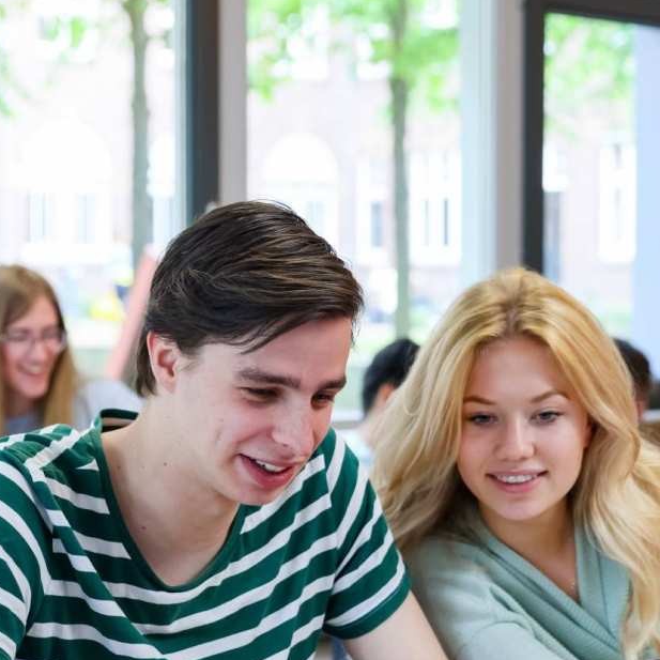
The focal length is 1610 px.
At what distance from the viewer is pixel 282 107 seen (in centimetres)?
461

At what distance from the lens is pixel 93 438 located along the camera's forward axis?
1650 mm

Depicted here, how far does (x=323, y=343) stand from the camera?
153 cm

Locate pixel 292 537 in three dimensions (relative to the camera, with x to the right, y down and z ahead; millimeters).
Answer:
(-41, 229, 1775)

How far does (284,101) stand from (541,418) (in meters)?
2.69

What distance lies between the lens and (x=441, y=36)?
196 inches

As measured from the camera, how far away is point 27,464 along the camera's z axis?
155 cm

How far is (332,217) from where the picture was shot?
4.77 m

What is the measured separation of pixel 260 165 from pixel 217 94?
269mm

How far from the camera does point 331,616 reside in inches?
72.4

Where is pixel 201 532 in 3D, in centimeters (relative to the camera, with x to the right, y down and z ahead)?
(-13, 21, 164)

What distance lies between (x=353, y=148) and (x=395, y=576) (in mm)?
3033

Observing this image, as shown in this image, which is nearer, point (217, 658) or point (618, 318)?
point (217, 658)

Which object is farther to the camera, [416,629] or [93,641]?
[416,629]

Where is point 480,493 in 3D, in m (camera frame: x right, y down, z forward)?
(0.19, 0.21, 2.06)

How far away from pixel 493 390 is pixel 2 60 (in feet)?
7.73

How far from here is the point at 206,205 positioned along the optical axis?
436 centimetres

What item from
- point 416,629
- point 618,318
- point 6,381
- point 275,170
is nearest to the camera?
point 416,629

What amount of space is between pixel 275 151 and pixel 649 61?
1632 mm

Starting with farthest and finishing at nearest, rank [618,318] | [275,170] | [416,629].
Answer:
[618,318] > [275,170] > [416,629]

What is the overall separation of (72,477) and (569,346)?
28.8 inches

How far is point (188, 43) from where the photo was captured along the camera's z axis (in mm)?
4385

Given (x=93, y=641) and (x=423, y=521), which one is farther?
(x=423, y=521)
